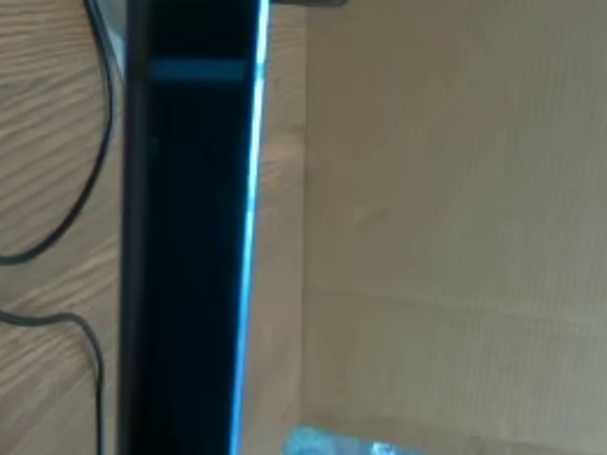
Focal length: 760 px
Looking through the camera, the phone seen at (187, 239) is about 0.06 metres away.
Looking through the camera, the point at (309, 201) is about 0.99 metres away.
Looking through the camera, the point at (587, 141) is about 0.89 metres away.
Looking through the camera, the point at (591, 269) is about 0.93 metres away.
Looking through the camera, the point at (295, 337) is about 1.01 metres away.
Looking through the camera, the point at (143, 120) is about 0.05 metres away.
